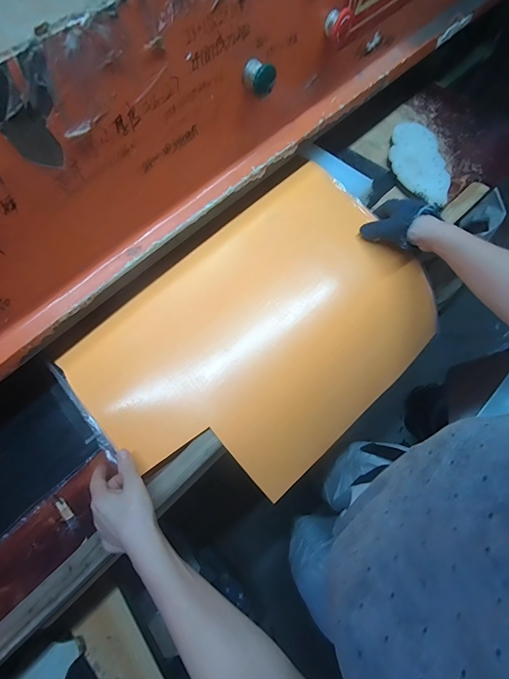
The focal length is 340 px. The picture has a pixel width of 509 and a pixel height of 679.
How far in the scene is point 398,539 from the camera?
0.26 meters

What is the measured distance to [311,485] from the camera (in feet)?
3.49

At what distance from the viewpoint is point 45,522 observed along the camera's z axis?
0.46m

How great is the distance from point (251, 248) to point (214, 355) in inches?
8.59

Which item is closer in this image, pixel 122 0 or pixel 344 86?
pixel 122 0

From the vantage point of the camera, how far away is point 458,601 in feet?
0.66

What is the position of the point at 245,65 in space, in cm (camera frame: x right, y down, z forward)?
(-1.1, -33.4, 41.1)

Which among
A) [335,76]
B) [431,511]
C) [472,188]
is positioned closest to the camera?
[431,511]

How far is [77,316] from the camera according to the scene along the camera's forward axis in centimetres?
45.1

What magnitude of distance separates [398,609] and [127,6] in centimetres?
51.0

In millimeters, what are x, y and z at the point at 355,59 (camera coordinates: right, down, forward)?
(166, -460, 554)

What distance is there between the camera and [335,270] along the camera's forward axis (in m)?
0.59

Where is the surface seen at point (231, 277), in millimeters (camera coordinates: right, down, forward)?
(-41, -112, 607)

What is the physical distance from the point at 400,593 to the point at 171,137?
0.49m

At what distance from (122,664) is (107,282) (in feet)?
1.96

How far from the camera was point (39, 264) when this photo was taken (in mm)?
388

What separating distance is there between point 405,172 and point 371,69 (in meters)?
0.18

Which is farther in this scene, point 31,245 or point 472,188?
point 472,188

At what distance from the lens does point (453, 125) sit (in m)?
0.72

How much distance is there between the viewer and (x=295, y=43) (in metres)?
0.44

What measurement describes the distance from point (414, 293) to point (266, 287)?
0.838ft

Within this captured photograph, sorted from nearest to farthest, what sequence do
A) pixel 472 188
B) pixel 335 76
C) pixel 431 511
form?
pixel 431 511
pixel 335 76
pixel 472 188
